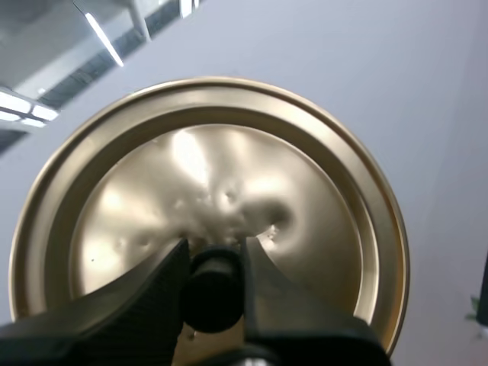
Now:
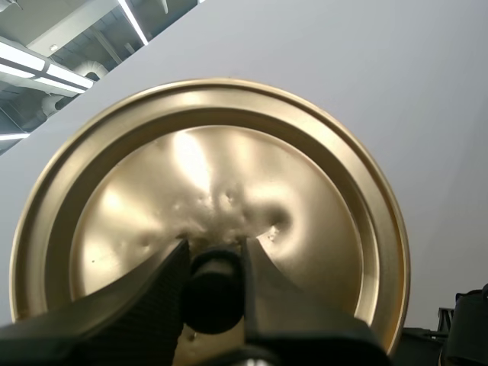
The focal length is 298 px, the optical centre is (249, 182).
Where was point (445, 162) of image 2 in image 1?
[417, 163]
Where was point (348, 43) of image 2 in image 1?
[308, 51]
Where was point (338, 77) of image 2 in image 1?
[302, 84]
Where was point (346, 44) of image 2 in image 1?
[307, 51]
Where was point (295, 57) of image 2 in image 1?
[257, 67]
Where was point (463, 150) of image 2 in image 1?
[433, 150]
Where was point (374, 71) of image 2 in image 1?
[337, 76]
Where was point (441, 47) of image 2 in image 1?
[399, 50]
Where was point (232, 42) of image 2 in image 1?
[192, 56]
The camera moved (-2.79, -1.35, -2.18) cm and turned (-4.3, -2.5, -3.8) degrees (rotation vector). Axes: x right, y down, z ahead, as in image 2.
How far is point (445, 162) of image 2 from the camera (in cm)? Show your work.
Match in image 1: (417, 163)
Lens distortion: small
With the camera's turn undone = (417, 163) rotated by (4.3, 2.5, 3.8) degrees = (437, 152)
Shift in y = 152 - 162 = -10 px
Pixels from centre = 152 - 182 = -30 px
Depth = (focal length · move down - pixels from centre · move ahead) / shift = (298 · (-1.35) - (-30) · (-2.18)) / (-10) = (-402.3 - 65.4) / (-10) = -467.7 / (-10) = 46.8 cm
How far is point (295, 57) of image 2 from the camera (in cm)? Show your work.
Match in image 1: (257, 67)
Lens distortion: small
With the camera's turn undone = (257, 67) rotated by (4.3, 2.5, 3.8) degrees = (279, 41)
Shift in x = 279 - 295 = -16 px
Pixels from centre = 279 - 249 = 30 px
Depth = (focal length · move right - pixels from centre · move ahead) / shift = (298 · (-2.79) - 30 · (-2.18)) / (-16) = (-831.42 - (-65.4)) / (-16) = -766.02 / (-16) = 47.9 cm
